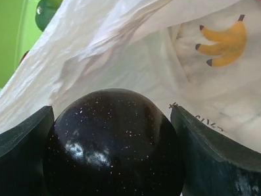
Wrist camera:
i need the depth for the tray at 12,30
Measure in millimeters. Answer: 560 millimetres
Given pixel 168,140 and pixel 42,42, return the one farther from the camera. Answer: pixel 42,42
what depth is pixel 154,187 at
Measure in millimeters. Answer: 100 millimetres
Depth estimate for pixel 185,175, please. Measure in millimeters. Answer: 117 millimetres
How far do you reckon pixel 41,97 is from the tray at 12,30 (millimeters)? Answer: 443 millimetres
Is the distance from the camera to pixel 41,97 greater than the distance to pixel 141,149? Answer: yep
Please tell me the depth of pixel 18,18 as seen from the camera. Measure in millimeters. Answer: 564 millimetres
